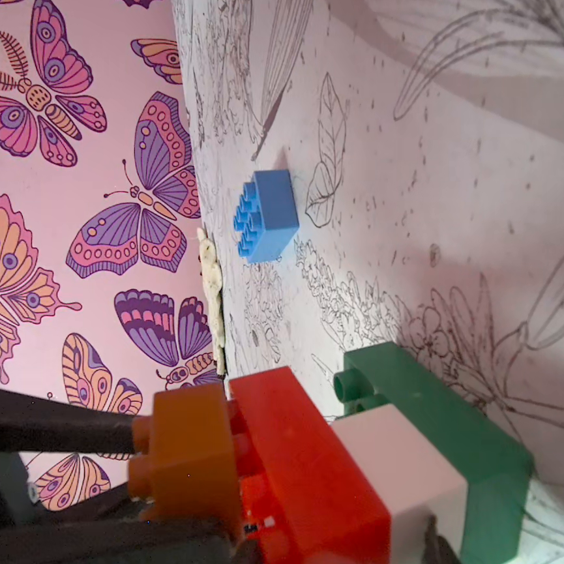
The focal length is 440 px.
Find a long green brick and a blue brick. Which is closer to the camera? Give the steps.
Long green brick: at (382, 377), depth ≈ 13.5 cm
Blue brick: at (265, 217), depth ≈ 23.2 cm
Depths: 13.5 < 23.2
Closer: long green brick
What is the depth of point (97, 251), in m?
0.701
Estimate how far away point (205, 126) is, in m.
0.493
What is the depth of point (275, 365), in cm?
34.8
